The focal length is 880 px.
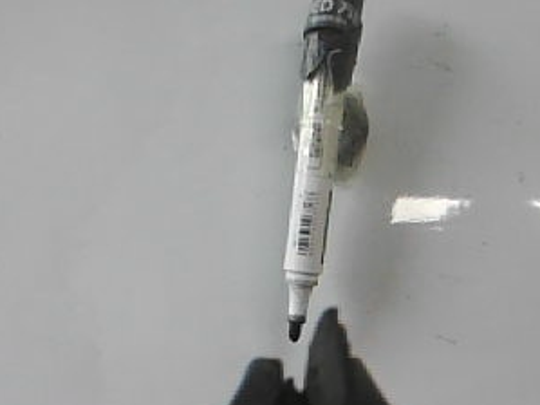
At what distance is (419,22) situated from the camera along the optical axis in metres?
0.362

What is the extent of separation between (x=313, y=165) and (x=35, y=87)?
0.474ft

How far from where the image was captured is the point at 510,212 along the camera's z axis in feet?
1.144

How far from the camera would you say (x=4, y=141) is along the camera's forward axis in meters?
0.367

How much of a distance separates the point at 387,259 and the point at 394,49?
3.38 inches

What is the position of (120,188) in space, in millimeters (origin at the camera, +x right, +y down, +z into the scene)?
(-61, -5, 362)

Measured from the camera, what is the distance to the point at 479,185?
0.351 meters

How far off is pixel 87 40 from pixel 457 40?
152mm

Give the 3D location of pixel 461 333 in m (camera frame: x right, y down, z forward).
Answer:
(0.075, 0.052, 0.345)

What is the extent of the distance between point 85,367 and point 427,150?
16.1 cm

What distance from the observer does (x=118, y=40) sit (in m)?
0.369

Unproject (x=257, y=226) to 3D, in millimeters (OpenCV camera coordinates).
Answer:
(-5, 10, 356)

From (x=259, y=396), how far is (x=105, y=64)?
0.911ft

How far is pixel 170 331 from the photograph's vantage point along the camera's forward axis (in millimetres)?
353

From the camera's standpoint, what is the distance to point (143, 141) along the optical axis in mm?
363

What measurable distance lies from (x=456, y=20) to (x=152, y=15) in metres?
0.125

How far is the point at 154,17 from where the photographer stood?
0.369 metres

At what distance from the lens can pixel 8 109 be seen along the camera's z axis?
368mm
